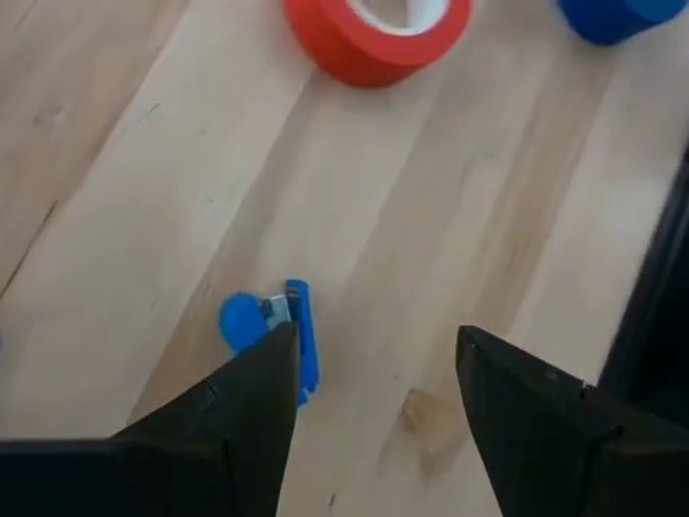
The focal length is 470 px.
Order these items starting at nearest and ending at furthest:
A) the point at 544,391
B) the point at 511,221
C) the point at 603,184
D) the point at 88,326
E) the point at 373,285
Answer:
the point at 544,391 < the point at 88,326 < the point at 373,285 < the point at 511,221 < the point at 603,184

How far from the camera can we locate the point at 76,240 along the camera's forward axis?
0.441ft

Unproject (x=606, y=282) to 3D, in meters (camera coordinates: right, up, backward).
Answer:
(0.126, -0.011, -0.224)

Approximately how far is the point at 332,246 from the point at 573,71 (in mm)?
141

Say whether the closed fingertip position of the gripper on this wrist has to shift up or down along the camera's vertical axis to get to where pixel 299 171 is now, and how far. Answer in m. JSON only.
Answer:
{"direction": "up", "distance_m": 0.050}

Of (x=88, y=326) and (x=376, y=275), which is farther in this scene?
(x=376, y=275)

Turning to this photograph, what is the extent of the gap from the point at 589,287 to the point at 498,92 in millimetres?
101

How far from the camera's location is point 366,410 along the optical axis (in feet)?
0.57

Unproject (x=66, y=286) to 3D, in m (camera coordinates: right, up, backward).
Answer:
(-0.081, -0.008, -0.134)

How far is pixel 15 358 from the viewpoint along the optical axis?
129mm

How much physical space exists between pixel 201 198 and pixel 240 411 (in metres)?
0.10

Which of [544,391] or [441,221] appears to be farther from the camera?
[441,221]

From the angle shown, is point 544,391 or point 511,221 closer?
point 544,391

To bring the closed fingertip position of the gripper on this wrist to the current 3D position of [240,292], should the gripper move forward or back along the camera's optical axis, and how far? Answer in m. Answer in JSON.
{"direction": "forward", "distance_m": 0.045}

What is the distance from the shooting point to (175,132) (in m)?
0.14

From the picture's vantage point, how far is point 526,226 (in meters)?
0.20

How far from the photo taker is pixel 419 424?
185 millimetres

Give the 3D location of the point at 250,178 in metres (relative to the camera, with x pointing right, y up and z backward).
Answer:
(-0.031, 0.026, -0.154)

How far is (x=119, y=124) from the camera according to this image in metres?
0.14

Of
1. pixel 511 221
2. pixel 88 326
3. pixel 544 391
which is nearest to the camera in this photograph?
pixel 544 391

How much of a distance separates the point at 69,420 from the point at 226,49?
12.4 cm

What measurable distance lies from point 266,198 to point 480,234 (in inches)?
3.56

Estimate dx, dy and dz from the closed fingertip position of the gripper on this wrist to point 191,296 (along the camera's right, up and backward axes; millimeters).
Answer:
(-57, 8, -39)

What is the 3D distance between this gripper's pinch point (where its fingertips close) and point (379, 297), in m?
0.07

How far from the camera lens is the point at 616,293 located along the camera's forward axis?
0.23 meters

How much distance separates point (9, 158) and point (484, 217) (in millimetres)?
166

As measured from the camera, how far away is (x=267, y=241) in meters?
0.16
